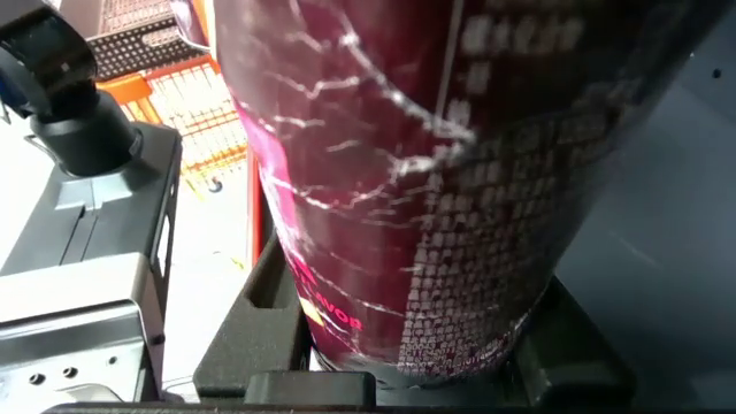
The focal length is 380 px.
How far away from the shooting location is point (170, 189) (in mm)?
439

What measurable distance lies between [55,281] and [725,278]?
479mm

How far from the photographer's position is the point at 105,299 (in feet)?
1.06

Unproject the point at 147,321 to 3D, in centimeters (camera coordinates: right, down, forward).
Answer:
(-19.9, 10.5, 33.9)

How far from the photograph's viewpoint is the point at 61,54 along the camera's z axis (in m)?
0.35

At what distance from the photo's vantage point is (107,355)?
1.057ft

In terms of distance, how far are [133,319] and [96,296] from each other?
38 millimetres

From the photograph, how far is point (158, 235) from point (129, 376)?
0.14 m

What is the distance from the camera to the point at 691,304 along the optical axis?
0.17 m

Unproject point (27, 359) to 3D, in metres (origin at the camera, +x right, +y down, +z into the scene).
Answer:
(-0.287, 0.129, 0.316)

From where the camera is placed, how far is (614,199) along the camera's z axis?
209 mm

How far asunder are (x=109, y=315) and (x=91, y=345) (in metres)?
0.03

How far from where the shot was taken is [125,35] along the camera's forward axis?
603 millimetres

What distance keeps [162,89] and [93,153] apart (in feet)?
1.08

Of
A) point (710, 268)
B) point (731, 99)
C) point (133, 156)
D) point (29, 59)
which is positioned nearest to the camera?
point (710, 268)

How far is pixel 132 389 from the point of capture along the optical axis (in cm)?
30.2

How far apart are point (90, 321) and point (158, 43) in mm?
493

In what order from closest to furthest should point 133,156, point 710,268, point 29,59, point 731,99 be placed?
point 710,268 → point 731,99 → point 29,59 → point 133,156

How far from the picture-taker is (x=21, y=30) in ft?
1.06

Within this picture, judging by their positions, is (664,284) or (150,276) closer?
(664,284)

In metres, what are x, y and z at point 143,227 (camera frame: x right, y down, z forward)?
(-0.231, 0.021, 0.387)

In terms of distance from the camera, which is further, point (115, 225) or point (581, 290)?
point (115, 225)

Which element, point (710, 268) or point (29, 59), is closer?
point (710, 268)
